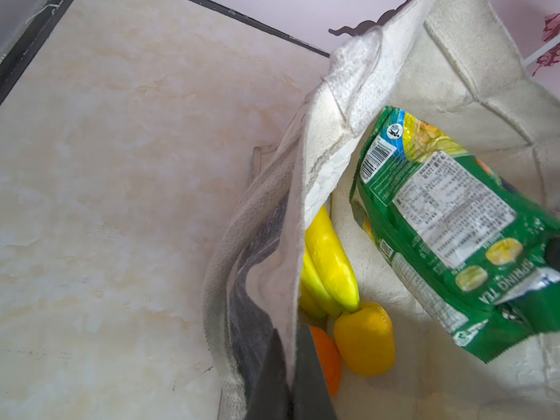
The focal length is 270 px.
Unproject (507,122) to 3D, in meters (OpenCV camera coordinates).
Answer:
(0.167, -0.060, 0.190)

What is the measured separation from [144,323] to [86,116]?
25.1cm

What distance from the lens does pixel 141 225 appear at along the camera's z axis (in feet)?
1.064

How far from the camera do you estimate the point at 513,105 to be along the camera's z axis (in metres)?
0.176

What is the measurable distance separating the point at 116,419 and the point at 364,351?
0.798 feet

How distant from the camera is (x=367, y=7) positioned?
490mm

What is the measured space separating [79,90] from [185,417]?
1.266ft

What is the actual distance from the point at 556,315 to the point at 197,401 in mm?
303

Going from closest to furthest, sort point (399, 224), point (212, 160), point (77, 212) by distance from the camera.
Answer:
point (399, 224)
point (77, 212)
point (212, 160)

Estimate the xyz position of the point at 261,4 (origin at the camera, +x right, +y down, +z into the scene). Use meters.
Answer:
(-0.035, -0.371, 0.498)

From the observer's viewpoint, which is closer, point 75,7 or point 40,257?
point 40,257

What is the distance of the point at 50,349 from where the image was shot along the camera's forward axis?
0.266 m

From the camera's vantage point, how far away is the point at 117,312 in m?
0.291

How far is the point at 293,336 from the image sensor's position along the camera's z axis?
7.7 centimetres

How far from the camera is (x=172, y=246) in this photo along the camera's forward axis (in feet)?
1.078

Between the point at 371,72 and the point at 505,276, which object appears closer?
the point at 371,72

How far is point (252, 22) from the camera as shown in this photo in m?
0.508

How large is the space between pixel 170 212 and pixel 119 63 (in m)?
0.226

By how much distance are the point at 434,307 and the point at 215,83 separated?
1.334 ft

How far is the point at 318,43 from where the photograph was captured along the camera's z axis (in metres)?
0.556

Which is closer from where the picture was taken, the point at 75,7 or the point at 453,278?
the point at 453,278

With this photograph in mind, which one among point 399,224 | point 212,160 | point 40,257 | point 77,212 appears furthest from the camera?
point 212,160

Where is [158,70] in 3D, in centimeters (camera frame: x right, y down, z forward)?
(-18.3, -19.8, 40.0)
